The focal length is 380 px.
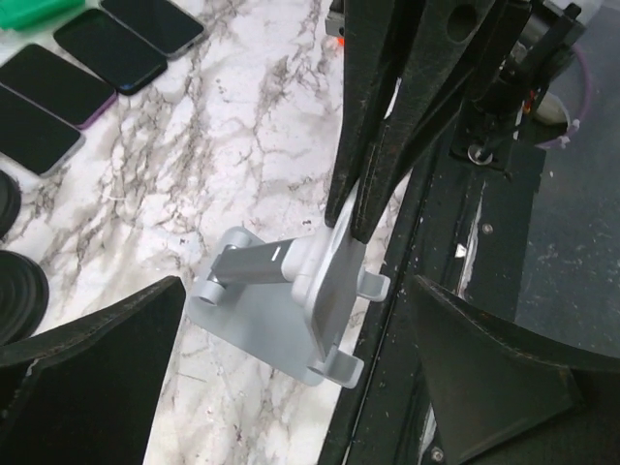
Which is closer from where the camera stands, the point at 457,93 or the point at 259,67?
the point at 457,93

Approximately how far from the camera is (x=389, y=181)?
13.5cm

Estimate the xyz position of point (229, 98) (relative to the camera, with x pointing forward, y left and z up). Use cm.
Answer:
(48.4, 10.8, 17.8)

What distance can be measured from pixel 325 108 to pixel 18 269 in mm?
385

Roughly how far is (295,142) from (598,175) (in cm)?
37.5

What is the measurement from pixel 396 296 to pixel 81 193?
0.368 metres

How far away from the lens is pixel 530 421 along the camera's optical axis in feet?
0.219

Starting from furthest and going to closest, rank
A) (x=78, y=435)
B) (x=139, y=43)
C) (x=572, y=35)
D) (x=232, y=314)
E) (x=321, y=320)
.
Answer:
(x=139, y=43), (x=572, y=35), (x=232, y=314), (x=321, y=320), (x=78, y=435)

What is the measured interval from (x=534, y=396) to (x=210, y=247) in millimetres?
374

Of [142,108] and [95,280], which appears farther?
[142,108]

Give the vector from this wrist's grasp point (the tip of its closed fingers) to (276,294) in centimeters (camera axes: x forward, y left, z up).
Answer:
(8.0, 1.5, -1.5)

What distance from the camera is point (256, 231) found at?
418 mm

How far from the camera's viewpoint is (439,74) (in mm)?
114

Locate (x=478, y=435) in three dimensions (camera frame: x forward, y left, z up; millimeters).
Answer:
(88, -39, -47)

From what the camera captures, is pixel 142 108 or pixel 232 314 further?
pixel 142 108

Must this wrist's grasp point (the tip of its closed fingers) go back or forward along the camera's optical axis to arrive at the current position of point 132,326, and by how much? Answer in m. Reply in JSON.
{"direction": "back", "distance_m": 0.042}

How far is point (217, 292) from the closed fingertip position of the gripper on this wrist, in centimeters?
7.3

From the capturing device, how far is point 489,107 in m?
0.466

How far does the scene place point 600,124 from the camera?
1.618 ft

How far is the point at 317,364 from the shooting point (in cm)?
19.0

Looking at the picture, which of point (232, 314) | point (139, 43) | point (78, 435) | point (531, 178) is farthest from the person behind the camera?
point (139, 43)

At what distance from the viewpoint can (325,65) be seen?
0.512m

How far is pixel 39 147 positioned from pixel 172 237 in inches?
7.75

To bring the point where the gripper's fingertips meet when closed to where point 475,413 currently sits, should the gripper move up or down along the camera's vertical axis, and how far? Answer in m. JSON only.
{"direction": "down", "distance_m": 0.023}

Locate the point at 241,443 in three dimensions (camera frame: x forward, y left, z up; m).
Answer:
(0.341, 0.065, -0.186)

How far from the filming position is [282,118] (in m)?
0.476

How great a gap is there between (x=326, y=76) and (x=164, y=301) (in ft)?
1.476
